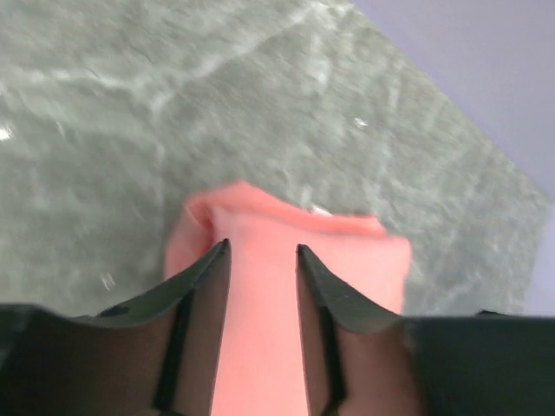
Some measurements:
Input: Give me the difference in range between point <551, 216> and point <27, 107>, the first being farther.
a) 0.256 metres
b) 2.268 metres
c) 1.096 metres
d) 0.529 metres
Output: d) 0.529 metres
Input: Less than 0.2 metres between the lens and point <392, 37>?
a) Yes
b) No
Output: b) No
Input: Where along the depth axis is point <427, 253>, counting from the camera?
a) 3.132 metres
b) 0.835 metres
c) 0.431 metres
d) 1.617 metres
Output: c) 0.431 metres
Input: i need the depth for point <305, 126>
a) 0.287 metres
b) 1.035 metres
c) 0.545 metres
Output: a) 0.287 metres
